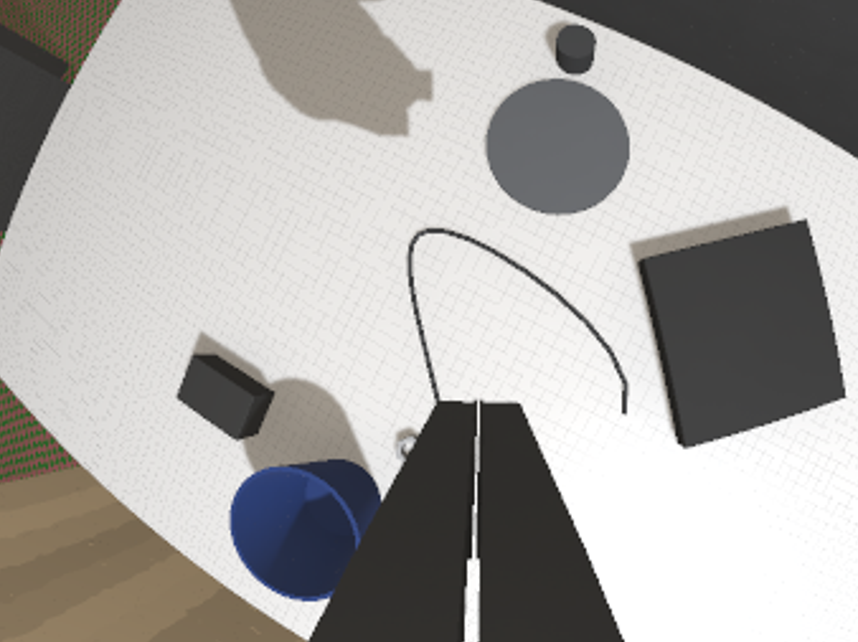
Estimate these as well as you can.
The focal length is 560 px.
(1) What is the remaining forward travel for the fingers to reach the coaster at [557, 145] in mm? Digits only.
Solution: 296
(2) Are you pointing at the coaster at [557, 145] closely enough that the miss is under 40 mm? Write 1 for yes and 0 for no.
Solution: 0
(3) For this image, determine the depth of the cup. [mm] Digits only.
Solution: 366
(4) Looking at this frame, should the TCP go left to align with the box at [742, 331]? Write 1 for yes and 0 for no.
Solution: 0
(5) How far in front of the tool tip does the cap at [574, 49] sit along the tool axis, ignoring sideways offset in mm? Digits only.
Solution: 296
